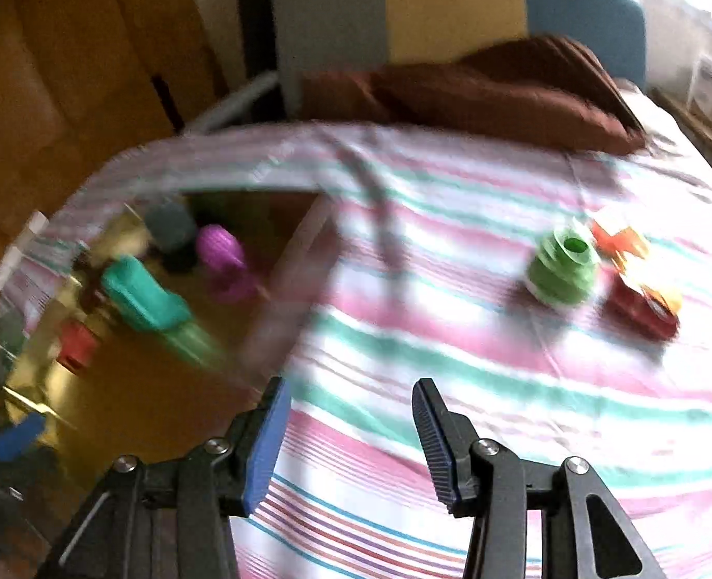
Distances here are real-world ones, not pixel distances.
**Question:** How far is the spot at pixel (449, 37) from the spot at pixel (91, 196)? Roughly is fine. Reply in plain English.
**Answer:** I get 97 centimeters.

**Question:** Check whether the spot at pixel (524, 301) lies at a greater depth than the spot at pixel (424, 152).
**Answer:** Nope

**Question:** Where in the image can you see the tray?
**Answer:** (144, 406)

